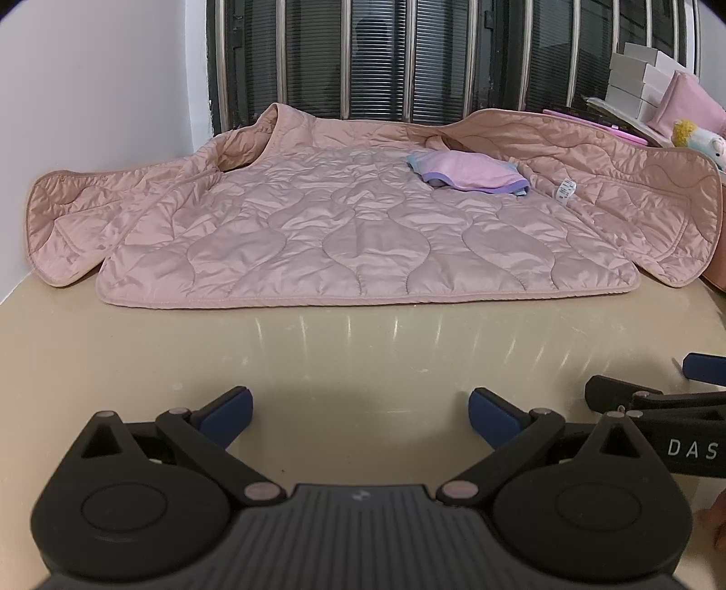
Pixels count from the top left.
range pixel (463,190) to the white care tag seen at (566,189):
14.4 cm
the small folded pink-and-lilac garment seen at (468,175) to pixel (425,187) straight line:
6.3 cm
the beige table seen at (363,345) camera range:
19.0 cm
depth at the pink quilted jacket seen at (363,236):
28.2 cm
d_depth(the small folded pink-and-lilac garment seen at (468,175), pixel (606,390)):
27.3 cm
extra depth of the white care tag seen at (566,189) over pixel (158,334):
17.5 cm
